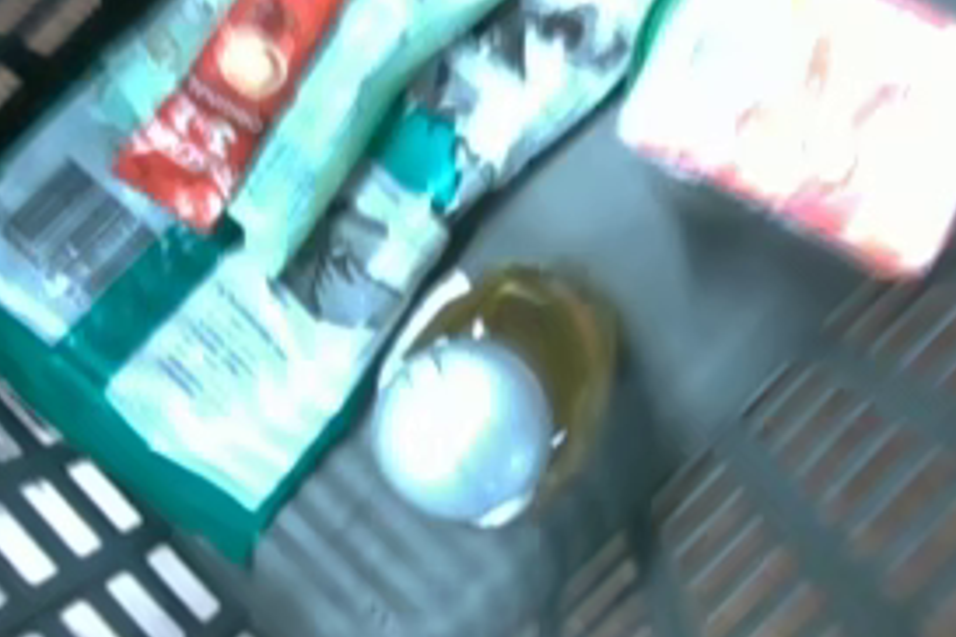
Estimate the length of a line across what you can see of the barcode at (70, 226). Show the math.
Actual size ≈ 3.5 cm
Edges: (36, 192), (118, 274)
Apparent size = √((118 - 36)² + (274 - 192)²) = 116 px
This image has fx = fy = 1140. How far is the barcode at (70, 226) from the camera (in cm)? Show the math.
Distance from the camera = focal length · actual size / apparent size = 1140 · 3.5 / 116 = 34.4 cm
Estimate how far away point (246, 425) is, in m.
0.339
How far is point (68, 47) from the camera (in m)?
0.358
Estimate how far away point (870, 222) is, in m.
0.234
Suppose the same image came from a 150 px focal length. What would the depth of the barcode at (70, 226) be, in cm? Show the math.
Distance from the camera = focal length · actual size / apparent size = 150 · 3.5 / 116 = 4.5 cm
